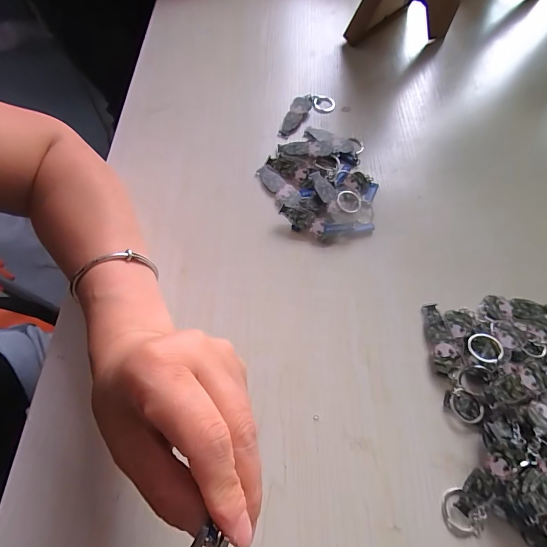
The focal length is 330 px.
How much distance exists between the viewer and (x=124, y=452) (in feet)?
0.463

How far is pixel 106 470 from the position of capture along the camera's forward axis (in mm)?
230

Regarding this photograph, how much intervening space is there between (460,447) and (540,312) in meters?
0.145

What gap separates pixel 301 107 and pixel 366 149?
9.1 centimetres

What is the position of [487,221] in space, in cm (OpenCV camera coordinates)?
(66.9, -16.3, 104.1)

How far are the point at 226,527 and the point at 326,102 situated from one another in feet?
1.380

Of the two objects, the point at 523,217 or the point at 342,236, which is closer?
the point at 342,236

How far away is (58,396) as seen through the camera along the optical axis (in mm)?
246

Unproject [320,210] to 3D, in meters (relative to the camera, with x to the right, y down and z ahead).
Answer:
(0.045, -0.061, 0.322)

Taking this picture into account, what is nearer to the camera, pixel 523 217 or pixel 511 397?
pixel 511 397

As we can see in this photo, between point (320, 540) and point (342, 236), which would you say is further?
point (342, 236)

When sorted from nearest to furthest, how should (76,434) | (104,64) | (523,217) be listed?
(76,434)
(104,64)
(523,217)

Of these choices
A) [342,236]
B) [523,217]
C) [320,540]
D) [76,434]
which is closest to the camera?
[320,540]

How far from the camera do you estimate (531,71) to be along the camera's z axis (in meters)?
0.649

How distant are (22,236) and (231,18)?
3.309 feet

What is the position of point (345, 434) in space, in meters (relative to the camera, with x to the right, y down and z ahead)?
(0.053, 0.119, 0.246)

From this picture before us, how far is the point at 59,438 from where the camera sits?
9.35 inches

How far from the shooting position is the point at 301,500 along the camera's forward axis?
8.88 inches

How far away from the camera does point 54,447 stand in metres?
0.235

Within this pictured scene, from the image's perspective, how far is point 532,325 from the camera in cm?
28.8

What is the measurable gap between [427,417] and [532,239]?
1069 mm

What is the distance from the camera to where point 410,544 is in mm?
219

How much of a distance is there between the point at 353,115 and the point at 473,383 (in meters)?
0.316
